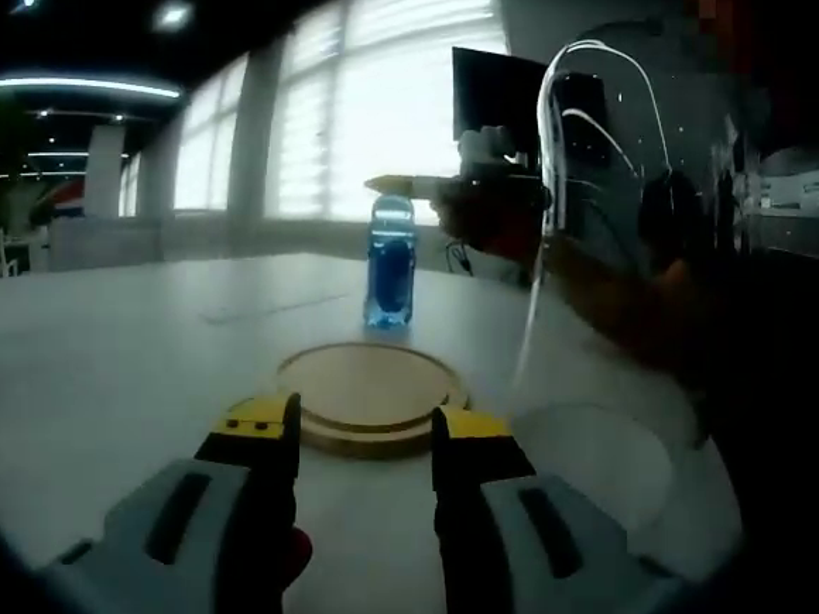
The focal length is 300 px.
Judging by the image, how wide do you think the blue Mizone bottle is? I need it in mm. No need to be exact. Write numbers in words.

sixty-one millimetres

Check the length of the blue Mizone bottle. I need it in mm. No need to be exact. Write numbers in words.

one hundred seventy-eight millimetres

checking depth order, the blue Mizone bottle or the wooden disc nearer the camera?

the wooden disc

